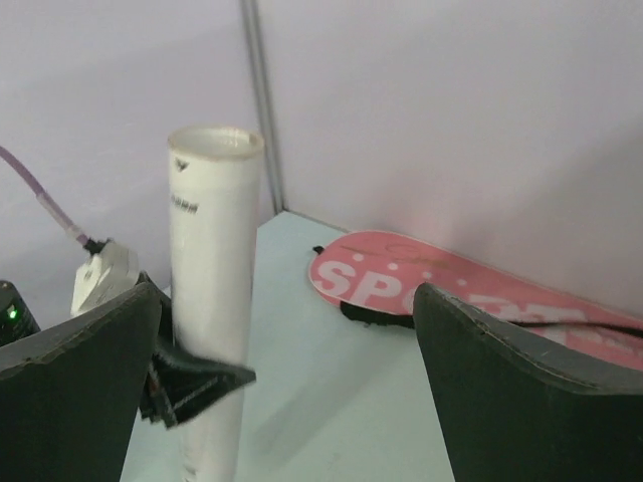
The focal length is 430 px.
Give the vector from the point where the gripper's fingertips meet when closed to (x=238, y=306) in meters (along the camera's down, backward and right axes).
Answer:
(0.034, -0.188, -0.053)

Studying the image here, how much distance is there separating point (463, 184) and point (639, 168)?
24.9cm

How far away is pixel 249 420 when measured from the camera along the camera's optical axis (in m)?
0.620

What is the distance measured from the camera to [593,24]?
569 millimetres

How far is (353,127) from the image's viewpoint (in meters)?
0.875

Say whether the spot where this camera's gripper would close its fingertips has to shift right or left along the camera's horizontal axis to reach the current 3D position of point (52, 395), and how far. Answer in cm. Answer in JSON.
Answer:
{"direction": "left", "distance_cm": 3.9}

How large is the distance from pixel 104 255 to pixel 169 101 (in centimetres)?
59.9

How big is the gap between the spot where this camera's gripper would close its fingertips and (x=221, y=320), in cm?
20.0

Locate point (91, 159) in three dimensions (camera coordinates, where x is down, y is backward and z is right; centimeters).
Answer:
(-14.4, -72.7, -40.5)

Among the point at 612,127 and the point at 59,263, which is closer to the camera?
the point at 612,127

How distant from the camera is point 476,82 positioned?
68.9 centimetres

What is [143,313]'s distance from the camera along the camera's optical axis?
5.12 inches

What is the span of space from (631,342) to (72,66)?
948 millimetres

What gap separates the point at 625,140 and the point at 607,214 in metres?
0.114

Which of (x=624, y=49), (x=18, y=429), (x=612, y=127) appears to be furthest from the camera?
(x=612, y=127)

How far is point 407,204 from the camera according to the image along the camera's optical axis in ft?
2.912

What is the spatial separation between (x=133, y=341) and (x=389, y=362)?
0.616 metres

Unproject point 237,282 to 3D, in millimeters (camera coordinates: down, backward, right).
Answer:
(31, -323, -64)

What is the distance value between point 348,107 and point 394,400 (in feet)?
1.787

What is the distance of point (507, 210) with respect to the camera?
2.501 feet

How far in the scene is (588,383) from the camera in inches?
2.73

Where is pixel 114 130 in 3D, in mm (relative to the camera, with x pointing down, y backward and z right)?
(-198, -741, -371)

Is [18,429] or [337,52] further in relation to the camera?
[337,52]

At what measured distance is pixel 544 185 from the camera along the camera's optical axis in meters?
0.704

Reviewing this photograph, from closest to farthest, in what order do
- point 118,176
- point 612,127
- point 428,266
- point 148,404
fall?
1. point 148,404
2. point 612,127
3. point 118,176
4. point 428,266

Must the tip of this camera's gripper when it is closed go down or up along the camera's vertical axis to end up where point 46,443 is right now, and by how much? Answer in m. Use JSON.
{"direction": "down", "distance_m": 0.020}

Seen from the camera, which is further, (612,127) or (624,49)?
(612,127)
